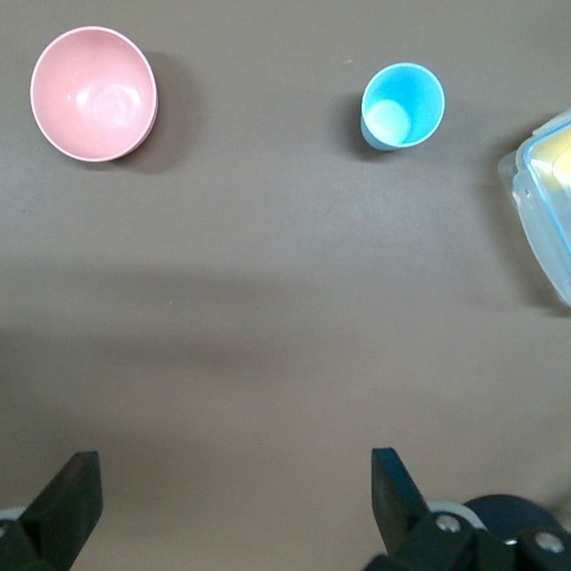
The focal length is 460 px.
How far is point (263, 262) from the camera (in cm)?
53.6
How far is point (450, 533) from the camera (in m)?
0.100
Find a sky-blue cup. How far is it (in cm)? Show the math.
Location: (403, 98)
Opposite edges: (403, 63), (403, 148)
Span in the image = 148 - 63 = 85 px
True span ~ 8.9 cm
Depth = focal length * true span / span in the image = 460 * 8.9 / 85 = 48.2 cm
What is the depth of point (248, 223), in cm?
53.1
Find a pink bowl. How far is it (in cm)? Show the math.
Location: (92, 86)
Opposite edges: (93, 26), (93, 161)
Span in the image = 161 - 26 = 135 px
True span ~ 13.5 cm
Depth = focal length * true span / span in the image = 460 * 13.5 / 135 = 46.0 cm
